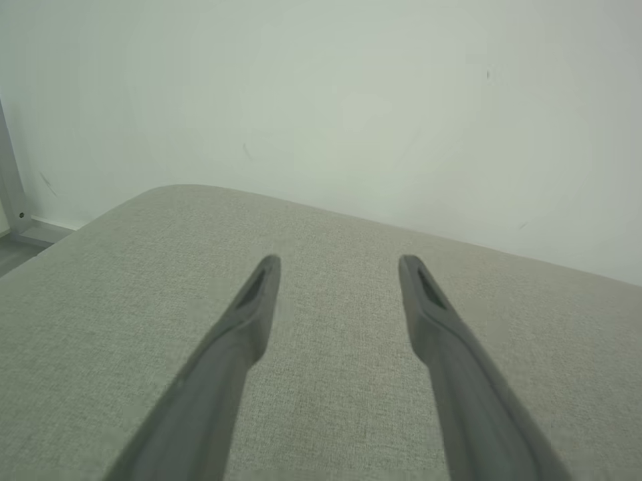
Which one is closer to the lens, pixel (109, 73) or pixel (149, 352), in this image?

Pixel (149, 352)

How far away from the viewer does pixel (112, 443) sit?

7.2 inches

What's the distance to pixel (381, 369) from the camera position?

9.6 inches

Does the gap between the lens and pixel (101, 364) exceed 4 inches? Return a boolean.

True

Of pixel (63, 298) and pixel (393, 25), which one is farther from the camera?

Pixel (393, 25)

What is the distance between pixel (109, 73) and pixel (112, 443), measured point to point?

25.3 inches

How long would a straight line from pixel (63, 298) to pixel (101, 364) be?

3.3 inches

